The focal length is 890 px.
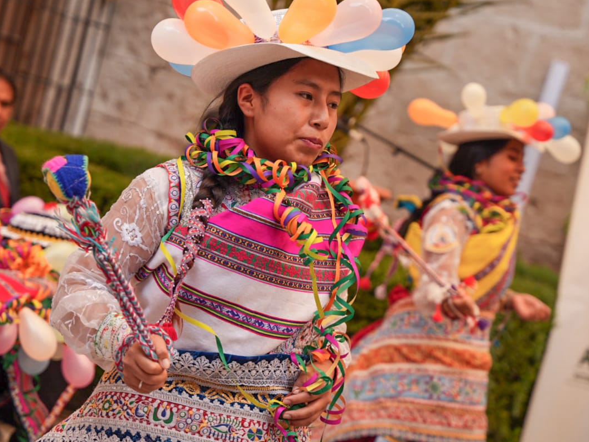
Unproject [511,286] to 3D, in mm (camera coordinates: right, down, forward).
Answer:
(1466, 443, 6047)

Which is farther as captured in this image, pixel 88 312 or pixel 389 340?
pixel 389 340

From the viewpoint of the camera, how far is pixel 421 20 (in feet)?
18.0

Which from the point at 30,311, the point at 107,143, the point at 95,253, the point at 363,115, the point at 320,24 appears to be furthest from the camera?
the point at 107,143

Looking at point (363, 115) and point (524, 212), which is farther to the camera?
point (524, 212)

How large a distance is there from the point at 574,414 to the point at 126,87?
4603mm

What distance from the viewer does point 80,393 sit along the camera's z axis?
15.3ft

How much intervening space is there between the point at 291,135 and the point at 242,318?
0.41m

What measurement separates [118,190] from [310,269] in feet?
11.6

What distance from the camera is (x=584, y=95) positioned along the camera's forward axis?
747cm

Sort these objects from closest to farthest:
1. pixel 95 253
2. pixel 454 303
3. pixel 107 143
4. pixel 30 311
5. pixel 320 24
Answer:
1. pixel 95 253
2. pixel 320 24
3. pixel 30 311
4. pixel 454 303
5. pixel 107 143

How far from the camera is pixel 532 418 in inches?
230

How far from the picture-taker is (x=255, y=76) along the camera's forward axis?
2.02m

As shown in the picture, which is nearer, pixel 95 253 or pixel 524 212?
pixel 95 253

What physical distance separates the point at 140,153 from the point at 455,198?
11.4 feet

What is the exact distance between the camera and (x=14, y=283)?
2881 mm

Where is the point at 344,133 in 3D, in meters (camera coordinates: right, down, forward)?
(0.25, -0.44, 4.49)

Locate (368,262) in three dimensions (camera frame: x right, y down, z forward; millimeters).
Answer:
(481, 269, 5763)

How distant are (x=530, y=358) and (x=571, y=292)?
1.69 ft

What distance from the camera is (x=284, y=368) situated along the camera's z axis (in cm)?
194

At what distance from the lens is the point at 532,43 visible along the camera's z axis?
7509 millimetres

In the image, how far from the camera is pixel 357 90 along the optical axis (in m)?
2.26

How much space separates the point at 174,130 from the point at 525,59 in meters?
3.09
